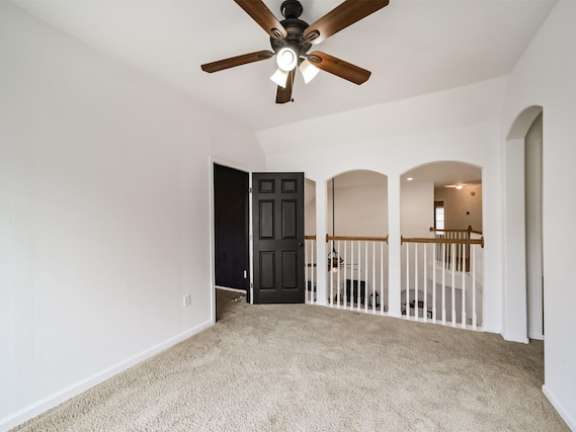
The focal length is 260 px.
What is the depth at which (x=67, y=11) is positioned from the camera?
1.69 meters

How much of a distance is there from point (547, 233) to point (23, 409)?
3.74 m

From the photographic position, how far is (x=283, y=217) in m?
4.01

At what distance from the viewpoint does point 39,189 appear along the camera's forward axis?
1.74 meters

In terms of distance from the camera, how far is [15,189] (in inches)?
64.1

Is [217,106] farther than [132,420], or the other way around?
[217,106]

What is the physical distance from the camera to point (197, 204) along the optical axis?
3035 millimetres

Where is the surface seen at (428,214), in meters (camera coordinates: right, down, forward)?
(4.01, -0.03, 7.42)

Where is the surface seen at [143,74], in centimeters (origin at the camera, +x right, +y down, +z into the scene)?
(-136, -133, 241)

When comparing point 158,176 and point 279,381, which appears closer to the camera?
point 279,381

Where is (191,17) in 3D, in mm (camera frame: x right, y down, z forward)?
(-655, -1347, 1741)

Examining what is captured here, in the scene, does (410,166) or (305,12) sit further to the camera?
(410,166)

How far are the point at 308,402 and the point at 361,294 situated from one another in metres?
5.79

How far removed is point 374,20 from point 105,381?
3.39m

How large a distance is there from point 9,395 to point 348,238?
3618 millimetres

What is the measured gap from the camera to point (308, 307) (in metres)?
3.84

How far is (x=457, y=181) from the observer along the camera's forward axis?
770 cm

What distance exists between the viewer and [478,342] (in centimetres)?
270

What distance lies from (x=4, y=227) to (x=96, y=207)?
0.54 metres

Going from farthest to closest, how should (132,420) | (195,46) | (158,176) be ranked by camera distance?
(158,176)
(195,46)
(132,420)

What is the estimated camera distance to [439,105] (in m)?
2.98

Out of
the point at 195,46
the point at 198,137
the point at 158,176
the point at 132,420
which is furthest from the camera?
the point at 198,137

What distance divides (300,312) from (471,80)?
3.34 m
